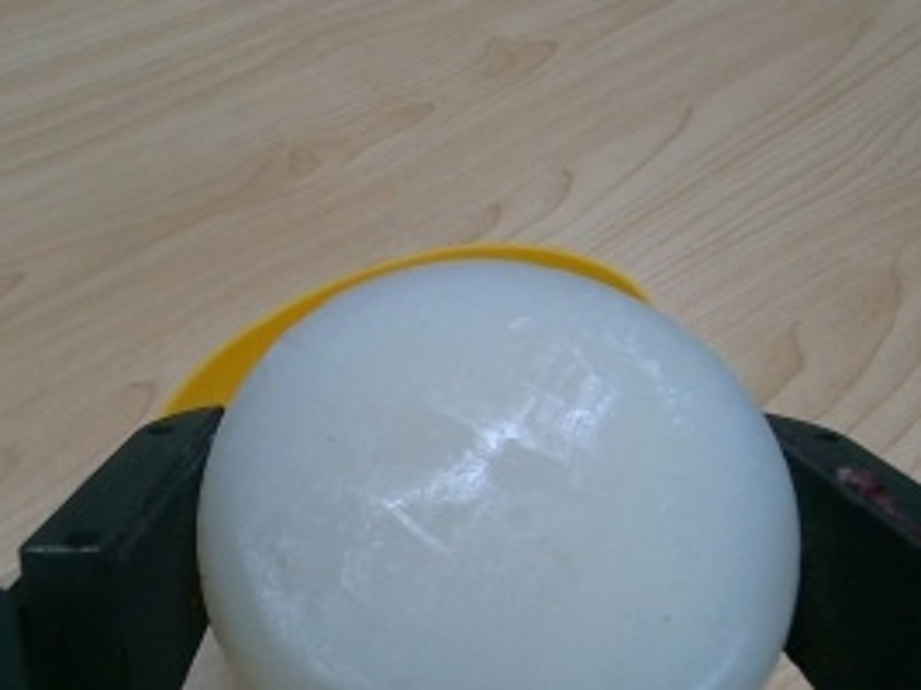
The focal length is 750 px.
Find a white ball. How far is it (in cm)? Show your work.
Location: (501, 519)
Endpoints: (201, 543), (795, 543)
Size in the image = 795 - 201 = 594 px
Real size ≈ 6.1 cm
Depth = focal length · real size / size in the image = 750 · 6.1 / 594 = 7.7 cm
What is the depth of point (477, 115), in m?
0.292
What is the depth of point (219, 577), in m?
0.075
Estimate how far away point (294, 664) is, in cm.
6.9
